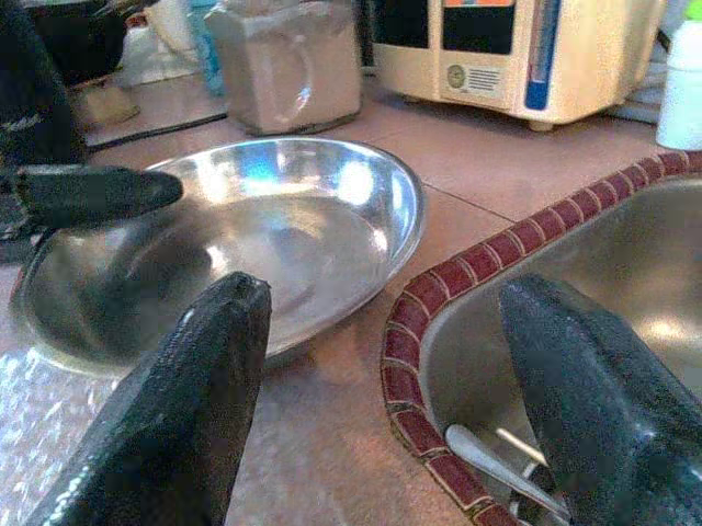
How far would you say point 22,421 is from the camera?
164 mm

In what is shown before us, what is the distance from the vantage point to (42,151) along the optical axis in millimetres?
346

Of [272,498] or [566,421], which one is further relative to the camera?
[272,498]

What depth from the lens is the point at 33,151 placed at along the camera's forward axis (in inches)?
13.42

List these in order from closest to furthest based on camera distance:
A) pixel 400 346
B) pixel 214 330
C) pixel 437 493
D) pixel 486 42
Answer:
1. pixel 214 330
2. pixel 437 493
3. pixel 400 346
4. pixel 486 42

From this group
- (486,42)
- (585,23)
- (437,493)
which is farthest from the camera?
(486,42)

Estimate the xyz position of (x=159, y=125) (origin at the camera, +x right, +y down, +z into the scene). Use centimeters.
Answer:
(-22.4, -15.4, 50.6)

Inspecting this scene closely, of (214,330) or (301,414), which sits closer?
(214,330)

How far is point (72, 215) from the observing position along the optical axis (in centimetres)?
20.1

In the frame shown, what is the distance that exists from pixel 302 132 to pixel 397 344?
27.5 cm

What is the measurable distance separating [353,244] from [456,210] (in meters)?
0.077

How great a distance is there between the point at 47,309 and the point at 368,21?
15.56 inches

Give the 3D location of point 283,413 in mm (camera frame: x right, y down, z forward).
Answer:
(-24, 55, 155)

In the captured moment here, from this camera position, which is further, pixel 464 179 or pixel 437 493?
pixel 464 179

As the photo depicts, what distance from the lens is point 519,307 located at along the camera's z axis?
0.093 m

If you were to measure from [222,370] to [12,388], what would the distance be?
0.543 feet

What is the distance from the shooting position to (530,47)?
1.015ft

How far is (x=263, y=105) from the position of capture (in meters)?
0.381

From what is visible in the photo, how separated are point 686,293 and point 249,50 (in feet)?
1.283

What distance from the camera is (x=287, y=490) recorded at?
0.430ft

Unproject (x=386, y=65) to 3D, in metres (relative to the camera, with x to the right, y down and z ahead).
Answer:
(0.034, -0.191, 0.433)

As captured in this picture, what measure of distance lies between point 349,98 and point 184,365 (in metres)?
0.380

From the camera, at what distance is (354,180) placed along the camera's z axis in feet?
0.811
